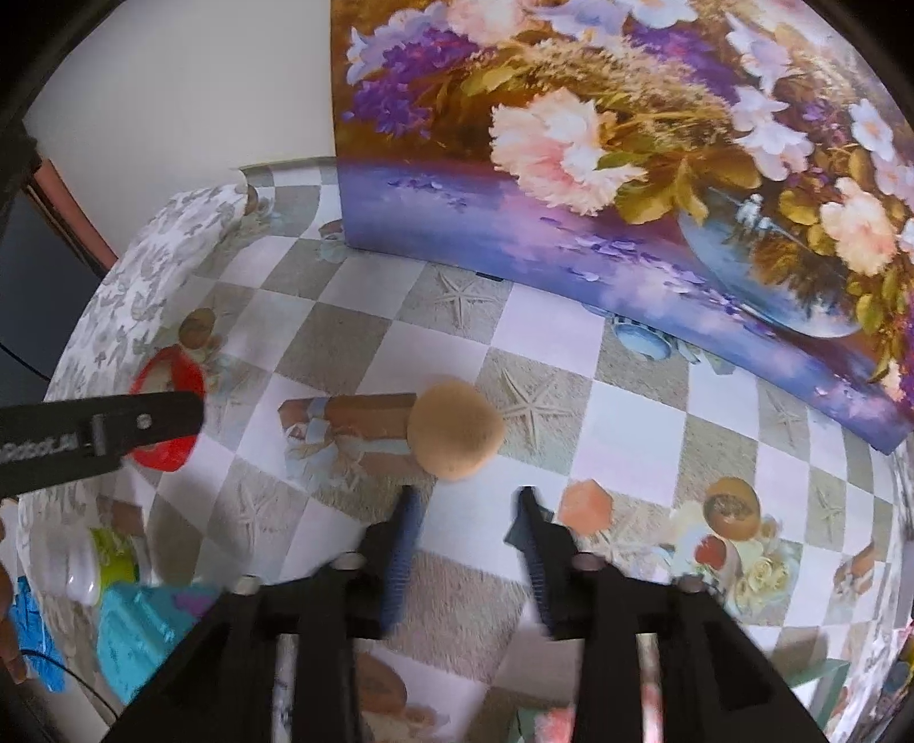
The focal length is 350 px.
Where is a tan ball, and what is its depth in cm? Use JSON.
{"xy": [455, 429], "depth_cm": 19.4}
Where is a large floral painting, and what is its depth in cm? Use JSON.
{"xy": [702, 171], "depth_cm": 12.4}
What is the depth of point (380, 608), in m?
0.068
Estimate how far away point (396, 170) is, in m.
0.190
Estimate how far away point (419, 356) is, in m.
0.214
